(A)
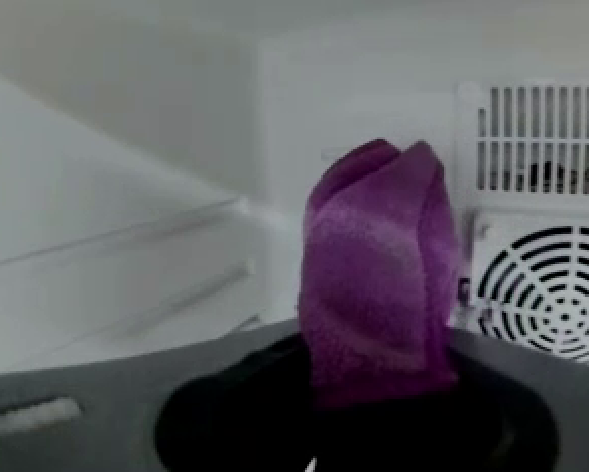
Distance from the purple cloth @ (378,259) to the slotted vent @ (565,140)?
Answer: roughly 90 mm
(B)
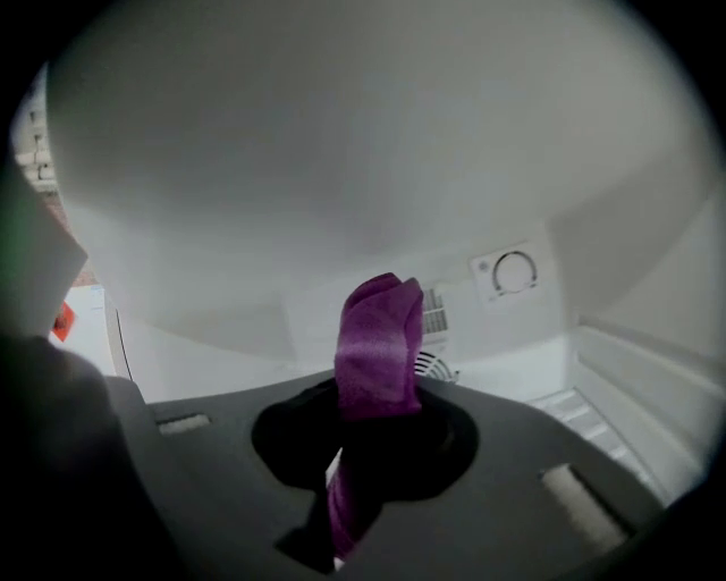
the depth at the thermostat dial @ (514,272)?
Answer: roughly 127 mm
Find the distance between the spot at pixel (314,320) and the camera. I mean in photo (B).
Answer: roughly 217 mm
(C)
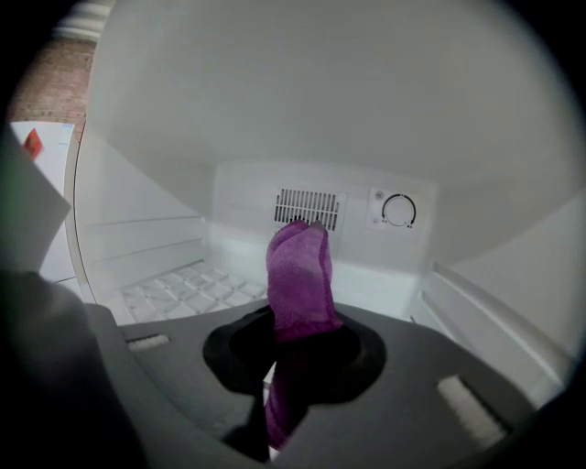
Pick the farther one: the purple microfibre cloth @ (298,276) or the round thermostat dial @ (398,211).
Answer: the round thermostat dial
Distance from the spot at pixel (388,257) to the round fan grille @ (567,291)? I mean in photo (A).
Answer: roughly 83 mm
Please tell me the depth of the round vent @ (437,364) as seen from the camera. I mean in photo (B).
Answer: roughly 150 mm
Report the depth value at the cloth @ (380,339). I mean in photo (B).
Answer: roughly 86 mm
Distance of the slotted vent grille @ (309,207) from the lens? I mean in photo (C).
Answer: roughly 170 mm
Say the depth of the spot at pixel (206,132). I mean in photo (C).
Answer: roughly 102 mm
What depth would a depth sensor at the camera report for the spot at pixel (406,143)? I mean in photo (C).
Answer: roughly 75 mm
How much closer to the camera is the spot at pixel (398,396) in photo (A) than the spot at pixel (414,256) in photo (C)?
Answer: 54 mm
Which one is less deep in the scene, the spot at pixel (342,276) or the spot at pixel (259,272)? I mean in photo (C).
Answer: the spot at pixel (342,276)
